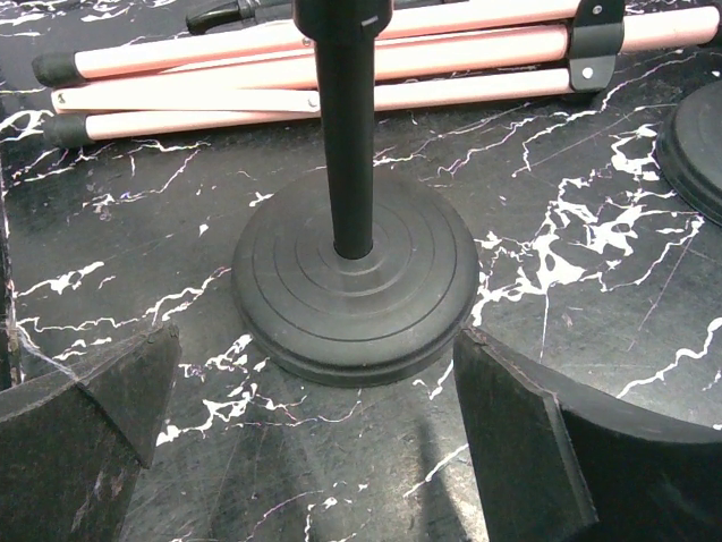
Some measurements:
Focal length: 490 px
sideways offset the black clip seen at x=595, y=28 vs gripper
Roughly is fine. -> 0.15 m to the right.
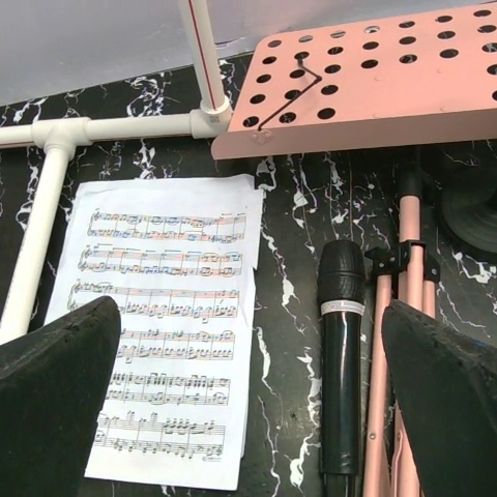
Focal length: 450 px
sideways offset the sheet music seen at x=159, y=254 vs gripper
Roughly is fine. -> 0.10 m to the left.
